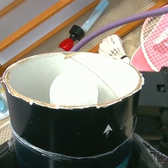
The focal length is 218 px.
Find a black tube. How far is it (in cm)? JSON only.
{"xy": [76, 129], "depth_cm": 8.7}
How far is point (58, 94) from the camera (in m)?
0.110
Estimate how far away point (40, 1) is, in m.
0.582
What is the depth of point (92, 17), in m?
0.618
